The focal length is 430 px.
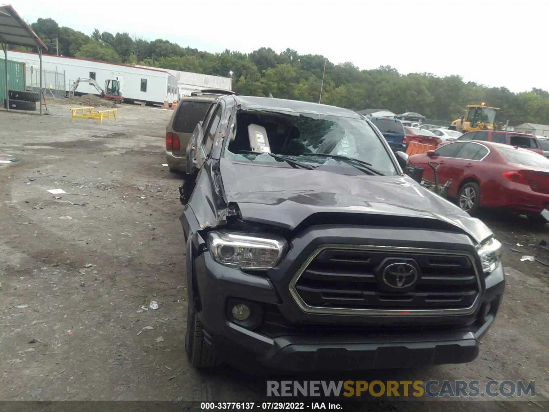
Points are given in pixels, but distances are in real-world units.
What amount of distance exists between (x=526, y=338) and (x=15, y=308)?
15.0 feet

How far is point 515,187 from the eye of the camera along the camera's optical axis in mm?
7332

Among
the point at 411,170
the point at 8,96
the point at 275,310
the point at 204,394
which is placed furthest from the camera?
the point at 8,96

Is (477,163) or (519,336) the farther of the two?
(477,163)

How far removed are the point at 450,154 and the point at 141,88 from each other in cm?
4369

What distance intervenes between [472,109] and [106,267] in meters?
36.7

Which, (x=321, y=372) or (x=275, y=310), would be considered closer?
(x=275, y=310)

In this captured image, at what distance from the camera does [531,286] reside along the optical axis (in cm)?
526

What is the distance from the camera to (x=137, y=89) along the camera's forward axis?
46.9 m

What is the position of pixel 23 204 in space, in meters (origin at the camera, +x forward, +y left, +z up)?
(6.54, 3.86, 0.03)

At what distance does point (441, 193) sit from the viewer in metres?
7.48

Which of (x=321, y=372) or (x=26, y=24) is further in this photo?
(x=26, y=24)

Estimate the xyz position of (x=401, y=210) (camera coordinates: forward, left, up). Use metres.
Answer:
(2.64, -0.79, -0.03)

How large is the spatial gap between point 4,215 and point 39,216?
1.50ft

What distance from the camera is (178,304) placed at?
3945mm

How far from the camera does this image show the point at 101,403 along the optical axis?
8.53 ft

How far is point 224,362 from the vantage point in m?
2.88

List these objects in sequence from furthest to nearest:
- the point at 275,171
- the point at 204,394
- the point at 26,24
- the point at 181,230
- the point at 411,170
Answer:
the point at 26,24 > the point at 181,230 > the point at 411,170 > the point at 275,171 > the point at 204,394

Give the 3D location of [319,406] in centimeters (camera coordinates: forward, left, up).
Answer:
(278, -29, -131)

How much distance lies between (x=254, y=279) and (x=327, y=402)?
1.13 metres

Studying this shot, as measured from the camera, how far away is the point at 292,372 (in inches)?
91.4

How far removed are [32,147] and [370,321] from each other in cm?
1235

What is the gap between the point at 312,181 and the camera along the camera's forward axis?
3.25 m
